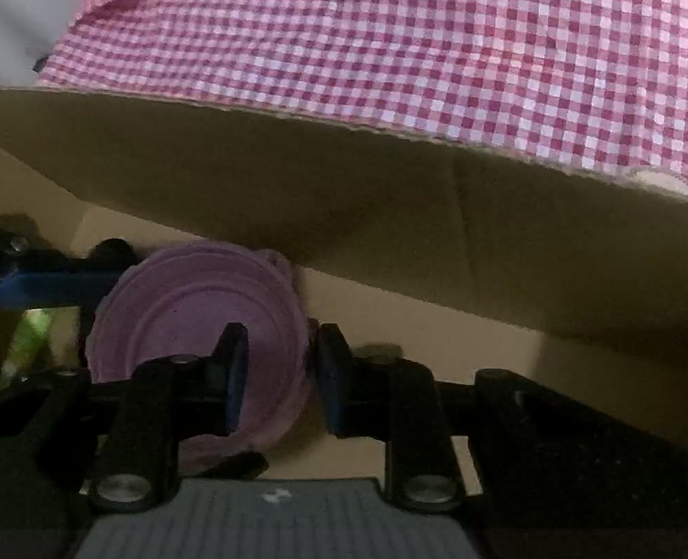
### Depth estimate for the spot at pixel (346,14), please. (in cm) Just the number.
22.5

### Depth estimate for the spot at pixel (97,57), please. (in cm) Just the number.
27.6

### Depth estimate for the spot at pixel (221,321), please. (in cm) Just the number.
15.1

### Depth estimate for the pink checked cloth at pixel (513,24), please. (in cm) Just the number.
19.7

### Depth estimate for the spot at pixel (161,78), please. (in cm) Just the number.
25.5

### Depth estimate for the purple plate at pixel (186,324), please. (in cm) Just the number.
15.2

